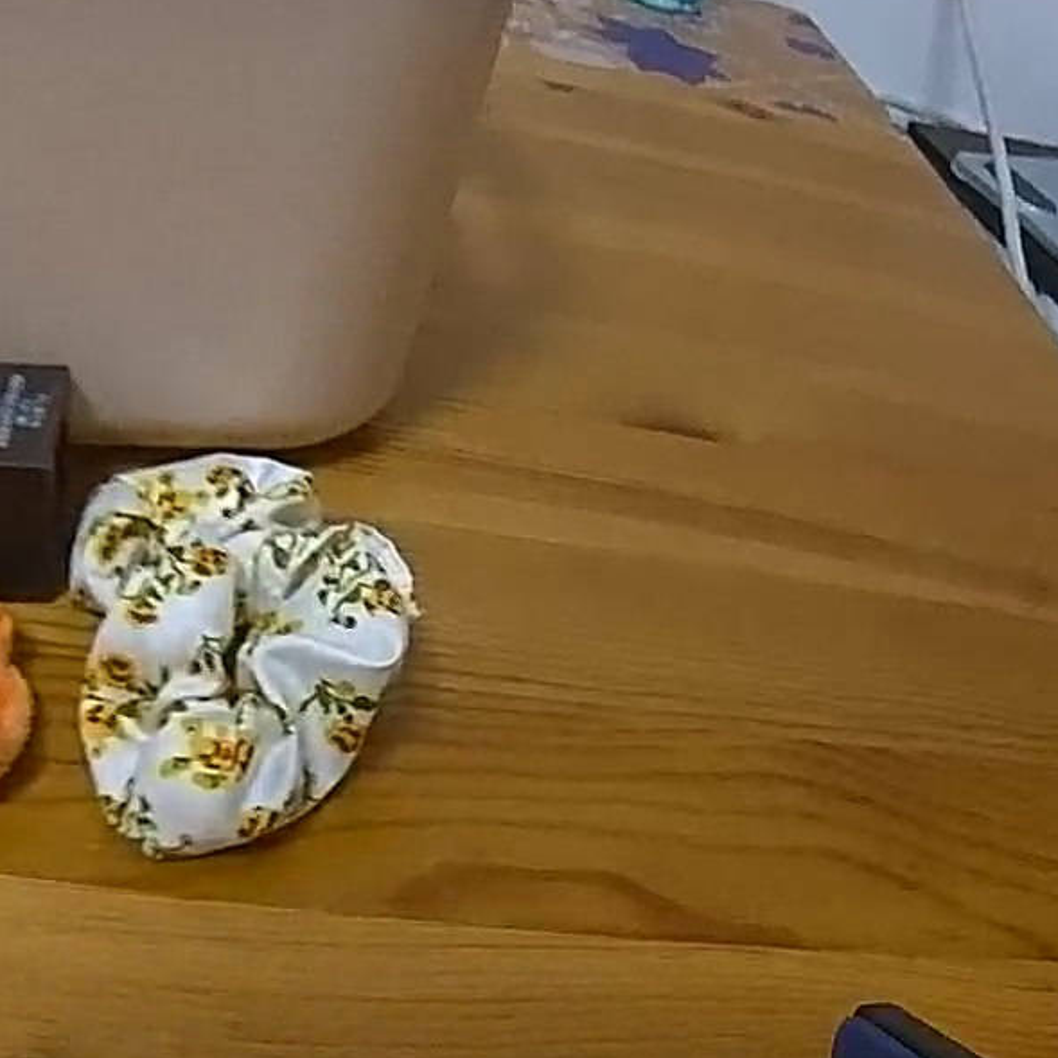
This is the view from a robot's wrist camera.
If the hand sits mid-frame, which side of it, left or right, has more room to spare because of the floral scrunchie at pixel (239, 647)?
Right
The floral scrunchie at pixel (239, 647) should sit in the middle of the final image. Adding canvas is not allowed, only trimming: which side, left or right?
Right
